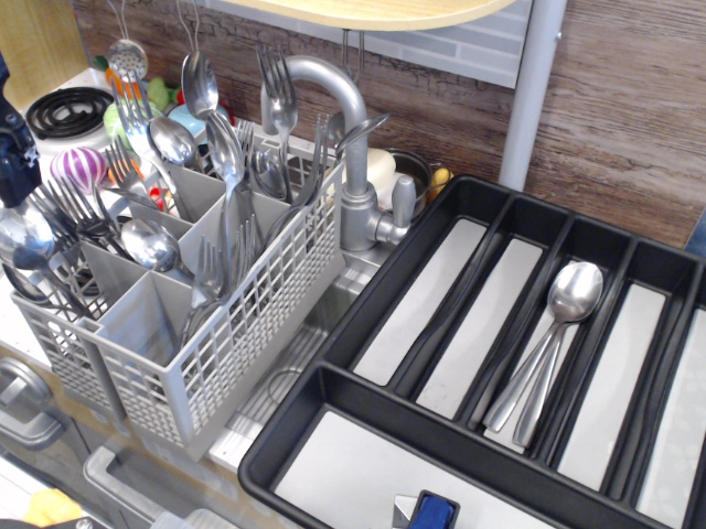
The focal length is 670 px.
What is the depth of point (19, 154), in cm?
38.3
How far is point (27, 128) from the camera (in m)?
0.390
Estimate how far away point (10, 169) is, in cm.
38.9
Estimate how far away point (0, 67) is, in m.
0.388
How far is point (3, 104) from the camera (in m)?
0.380
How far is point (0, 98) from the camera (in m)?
0.382
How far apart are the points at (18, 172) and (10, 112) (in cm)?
4.6
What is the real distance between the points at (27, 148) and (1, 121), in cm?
2.0
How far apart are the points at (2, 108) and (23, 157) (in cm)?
2.9
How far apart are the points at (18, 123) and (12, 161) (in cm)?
2.7
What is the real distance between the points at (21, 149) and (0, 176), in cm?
2.4
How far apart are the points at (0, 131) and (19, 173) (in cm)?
4.7
